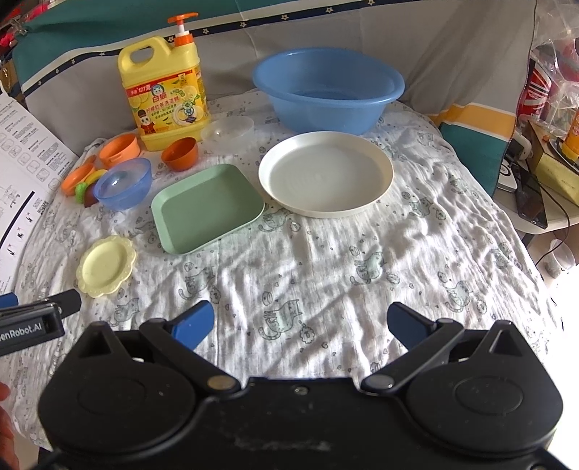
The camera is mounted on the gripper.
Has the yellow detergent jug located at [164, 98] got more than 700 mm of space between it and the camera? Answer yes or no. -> no
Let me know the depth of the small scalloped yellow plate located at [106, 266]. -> 29.2 cm
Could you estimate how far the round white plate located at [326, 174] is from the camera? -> 38.1 cm
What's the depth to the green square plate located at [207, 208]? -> 35.1 cm
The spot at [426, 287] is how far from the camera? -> 25.7 cm
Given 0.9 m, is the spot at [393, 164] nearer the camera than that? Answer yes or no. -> yes
